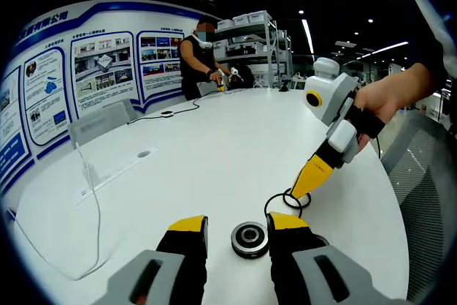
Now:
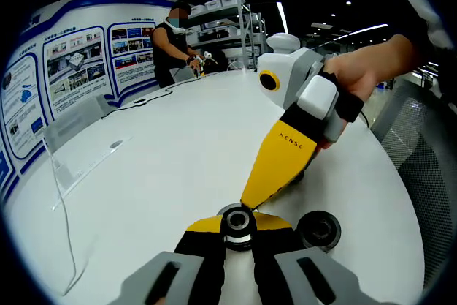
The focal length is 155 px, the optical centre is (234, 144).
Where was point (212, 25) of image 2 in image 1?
[239, 40]
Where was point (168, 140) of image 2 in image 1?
[195, 157]
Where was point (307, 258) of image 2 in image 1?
on the gripper
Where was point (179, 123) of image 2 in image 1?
[205, 142]
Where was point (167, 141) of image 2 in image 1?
[194, 159]
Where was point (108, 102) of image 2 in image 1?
[133, 106]
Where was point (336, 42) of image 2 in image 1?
[360, 60]
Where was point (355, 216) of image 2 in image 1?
[348, 242]
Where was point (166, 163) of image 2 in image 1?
[192, 180]
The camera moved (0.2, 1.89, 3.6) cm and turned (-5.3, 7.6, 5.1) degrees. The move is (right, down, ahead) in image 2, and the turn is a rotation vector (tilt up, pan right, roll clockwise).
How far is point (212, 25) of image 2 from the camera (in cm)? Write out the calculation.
Same point in image 1: (239, 40)
Lens distortion: too large to triangulate
Estimated depth ≈ 305.6 cm
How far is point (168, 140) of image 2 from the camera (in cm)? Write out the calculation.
Same point in image 1: (195, 157)
Lens distortion: too large to triangulate
Estimated depth ≈ 30.2 cm
